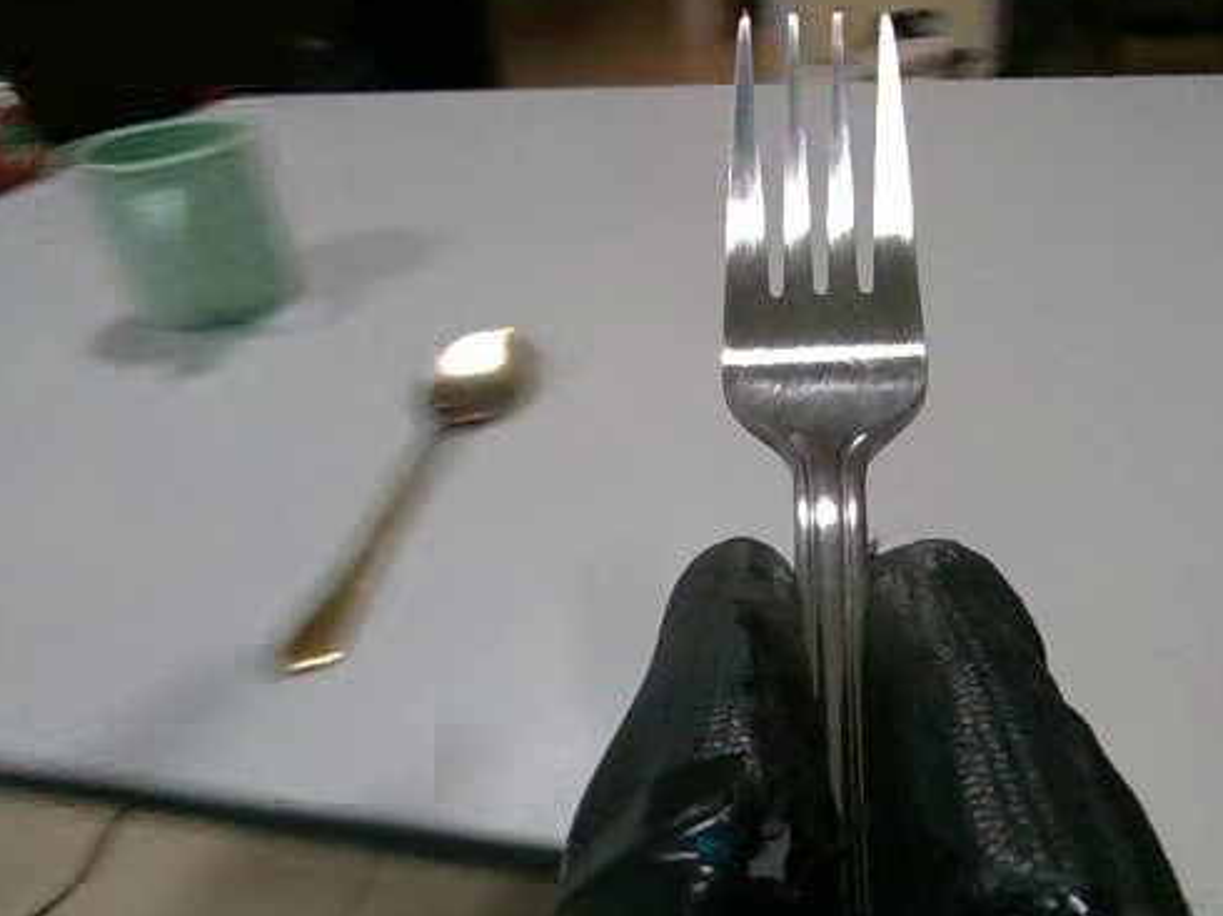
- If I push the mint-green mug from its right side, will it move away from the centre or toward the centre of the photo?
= away from the centre
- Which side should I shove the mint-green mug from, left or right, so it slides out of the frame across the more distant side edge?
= left
